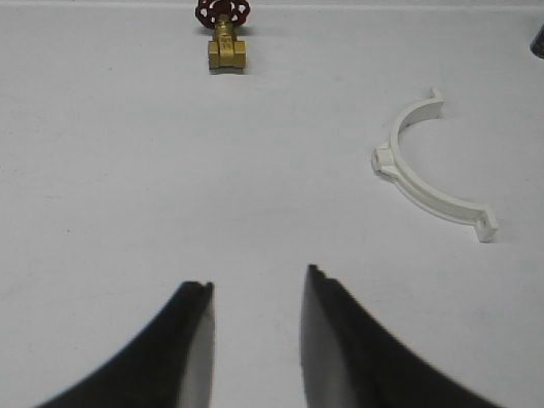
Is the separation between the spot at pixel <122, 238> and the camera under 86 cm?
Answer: Yes
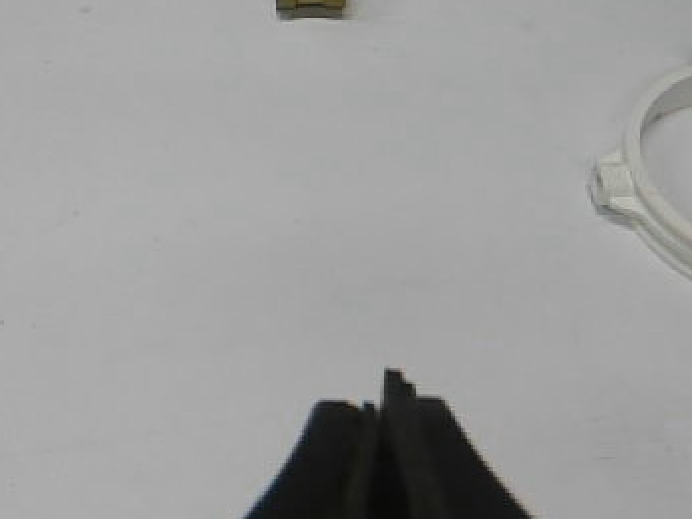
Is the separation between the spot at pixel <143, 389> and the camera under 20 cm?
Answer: No
